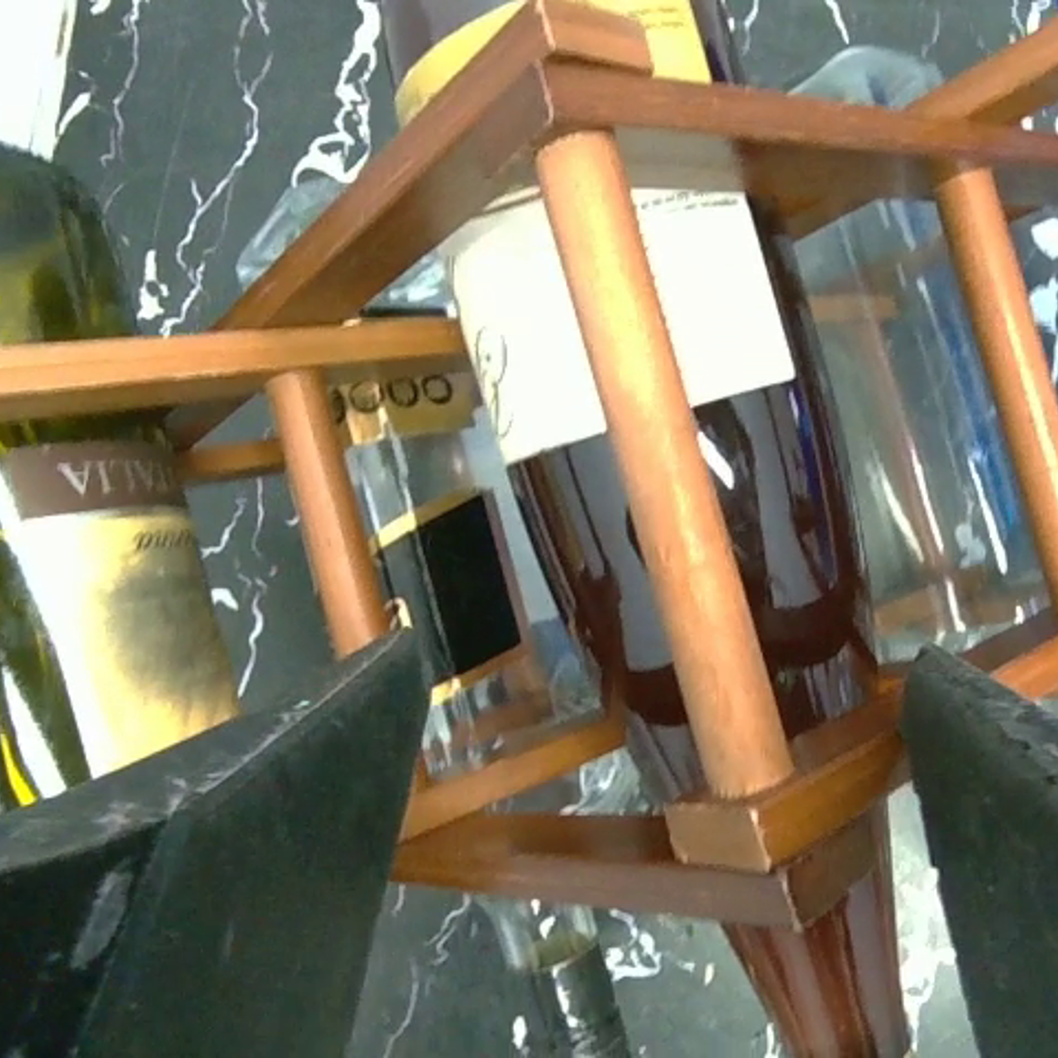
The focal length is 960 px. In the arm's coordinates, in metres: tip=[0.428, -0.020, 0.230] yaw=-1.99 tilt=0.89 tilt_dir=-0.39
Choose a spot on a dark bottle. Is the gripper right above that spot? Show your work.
Dark bottle: at (512, 265)
Where the gripper would land: (685, 589)
Offset right in the image ≈ -0.025 m
Offset up in the image ≈ 0.064 m
Image right, in the arm's axes = (cos(yaw), sin(yaw)) = (cos(-1.99), sin(-1.99)) = (-0.407, -0.913)
Image up, in the arm's axes = (-sin(yaw), cos(yaw)) = (0.913, -0.407)
Move = offset right × image right + offset up × image up = -0.025 × (-0.407, -0.913) + 0.064 × (0.913, -0.407) = (0.069, -0.003) m
Target = tip + move = (0.428, -0.020) + (0.069, -0.003) = (0.497, -0.023) m
Distance to move = √(0.069² + (-0.003)²) = 0.069 m
Lined up (within 0.02 m)? 0.069 ≥ 0.02, so no
